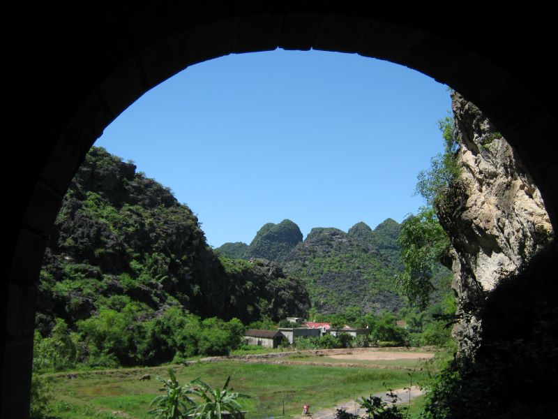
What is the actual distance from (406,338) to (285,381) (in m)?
39.3

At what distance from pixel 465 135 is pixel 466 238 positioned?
3.23 metres

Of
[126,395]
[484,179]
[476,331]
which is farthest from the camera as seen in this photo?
[126,395]

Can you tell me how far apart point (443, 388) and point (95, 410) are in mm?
21126

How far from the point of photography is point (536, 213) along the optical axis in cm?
988

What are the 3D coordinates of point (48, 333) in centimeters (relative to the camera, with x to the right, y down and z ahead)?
(-2067, 1110, 4253)

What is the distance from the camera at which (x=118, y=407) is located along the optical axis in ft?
79.1

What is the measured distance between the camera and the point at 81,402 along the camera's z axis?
80.2 feet

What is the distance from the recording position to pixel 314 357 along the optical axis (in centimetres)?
5272

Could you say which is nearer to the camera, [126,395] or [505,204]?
[505,204]

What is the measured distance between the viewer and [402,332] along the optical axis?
68.4m

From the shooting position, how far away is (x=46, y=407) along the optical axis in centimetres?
1850

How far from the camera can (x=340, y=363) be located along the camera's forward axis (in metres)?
45.4

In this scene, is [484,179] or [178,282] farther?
[178,282]

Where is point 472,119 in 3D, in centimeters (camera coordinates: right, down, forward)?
(567, -263, 1389)

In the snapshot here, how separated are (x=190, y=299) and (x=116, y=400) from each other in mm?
42191

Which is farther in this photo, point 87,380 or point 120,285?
point 120,285

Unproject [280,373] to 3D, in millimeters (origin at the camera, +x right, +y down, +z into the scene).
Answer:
(139, 13130, 37906)

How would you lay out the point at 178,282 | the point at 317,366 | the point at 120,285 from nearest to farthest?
the point at 317,366 → the point at 120,285 → the point at 178,282

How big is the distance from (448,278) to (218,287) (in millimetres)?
53947

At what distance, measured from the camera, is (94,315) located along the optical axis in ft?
157

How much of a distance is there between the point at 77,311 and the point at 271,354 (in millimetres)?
21060

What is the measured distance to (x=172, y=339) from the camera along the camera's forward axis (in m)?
48.5
